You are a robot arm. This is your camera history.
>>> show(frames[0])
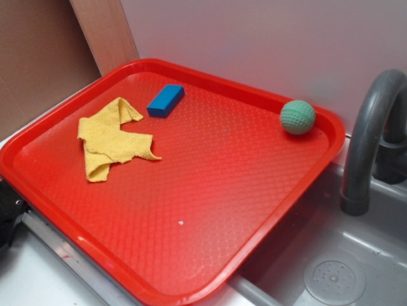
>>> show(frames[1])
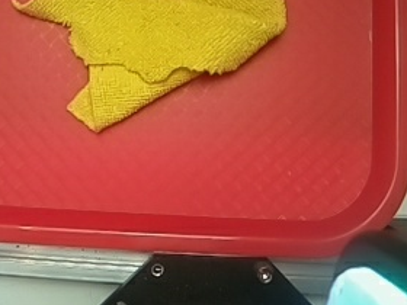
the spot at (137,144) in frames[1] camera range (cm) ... 28.9
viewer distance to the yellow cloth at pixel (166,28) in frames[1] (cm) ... 28.6
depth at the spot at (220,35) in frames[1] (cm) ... 28.9
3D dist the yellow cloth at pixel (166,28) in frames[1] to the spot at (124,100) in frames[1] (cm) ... 5.1
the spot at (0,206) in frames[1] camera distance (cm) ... 27.8
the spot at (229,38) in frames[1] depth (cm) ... 29.0
